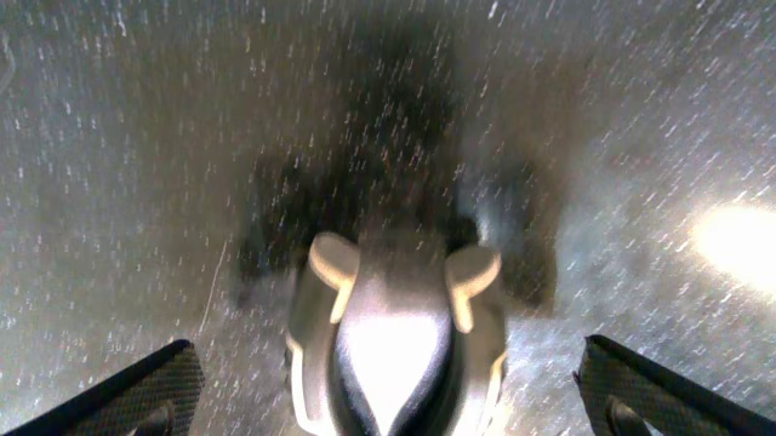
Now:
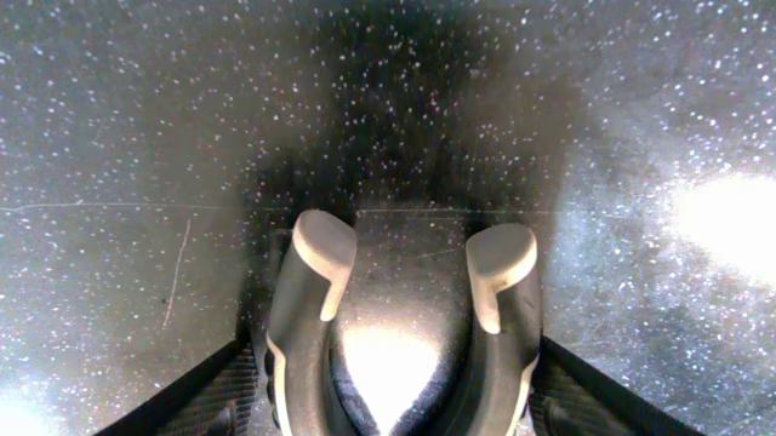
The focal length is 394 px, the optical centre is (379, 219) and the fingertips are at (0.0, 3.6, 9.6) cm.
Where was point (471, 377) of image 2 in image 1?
[453, 371]
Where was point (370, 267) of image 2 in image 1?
[370, 278]
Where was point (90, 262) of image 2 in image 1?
[144, 278]
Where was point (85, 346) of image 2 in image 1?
[133, 350]
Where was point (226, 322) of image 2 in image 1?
[252, 326]
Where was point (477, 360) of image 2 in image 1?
[457, 352]
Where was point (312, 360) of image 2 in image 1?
[323, 356]
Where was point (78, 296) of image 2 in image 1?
[132, 306]
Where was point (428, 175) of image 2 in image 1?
[416, 206]
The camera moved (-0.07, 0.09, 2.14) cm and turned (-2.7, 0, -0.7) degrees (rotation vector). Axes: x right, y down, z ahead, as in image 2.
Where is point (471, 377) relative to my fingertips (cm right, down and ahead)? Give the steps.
Match in image 1: (453, 371)
Lens distortion: small
With the camera's turn undone = (453, 371) rotated by (2.7, 0, 0.7) degrees = (450, 351)
Parallax in y = 351 - 377 = -26 px
Pixels from centre = 351 - 219 = 132 px
Depth = (focal length · move down - pixels from centre · move ahead) / parallax = (394 · 0.09 - 132 · 2.14) / (-26) = (35.46 - 282.48) / (-26) = -247.02 / (-26) = 9.5 cm
Right of the camera = (x - centre x) · depth / focal length = (471 - 379) · 9.5 / 394 = 2.2 cm
Down from the camera = (y - centre y) · depth / focal length = (377 - 219) · 9.5 / 394 = 3.8 cm
Offset = (right, down, depth) - fingertips = (2.2, 3.8, 9.5) - (0.0, 3.6, 9.6) = (2.2, 0.2, -0.1) cm
Would closing now pinch that exact spot? maybe
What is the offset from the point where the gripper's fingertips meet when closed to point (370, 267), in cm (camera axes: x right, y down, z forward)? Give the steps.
Match in image 1: (370, 278)
Lens distortion: small
With the camera's turn undone = (370, 278) rotated by (2.7, 0, 0.7) degrees = (369, 259)
Parallax in y = 259 - 267 = -8 px, too small to triangulate
Depth by eye ≈ 8.7 cm
Right of the camera = (x - centre x) · depth / focal length = (370 - 379) · 8.7 / 394 = -0.2 cm
Down from the camera = (y - centre y) · depth / focal length = (267 - 219) · 8.7 / 394 = 1.1 cm
Offset = (right, down, depth) - fingertips = (-0.2, 1.1, 8.7) - (0.0, 3.6, 9.6) = (-0.2, -2.5, -0.9) cm
Would closing now pinch that exact spot? no
